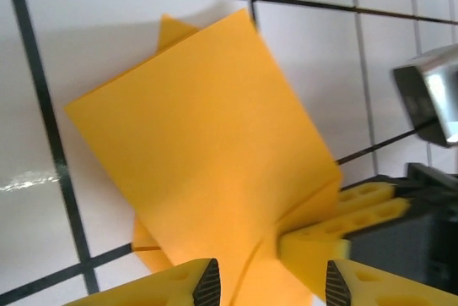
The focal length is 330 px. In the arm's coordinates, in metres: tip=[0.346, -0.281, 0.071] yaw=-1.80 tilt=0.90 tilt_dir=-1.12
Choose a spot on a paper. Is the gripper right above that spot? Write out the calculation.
Paper: at (211, 142)
Spot straight below the gripper: (175, 242)
Offset right in the picture: about 0.013 m
Offset up in the picture: about 0.041 m
Picture right, in the arm's axes = (cos(yaw), sin(yaw)) = (cos(-1.80), sin(-1.80)) = (-0.227, -0.974)
Picture up, in the arm's axes = (-sin(yaw), cos(yaw)) = (0.974, -0.227)
Move = offset right * picture right + offset up * picture up = 0.013 * (-0.227, -0.974) + 0.041 * (0.974, -0.227) = (0.037, -0.022) m
New position = tip + move = (0.346, -0.281) + (0.037, -0.022) = (0.383, -0.303) m
Distance to move = sqrt(0.037^2 + (-0.022)^2) = 0.043 m
Lined up (within 0.02 m)? 0.043 >= 0.02, so no
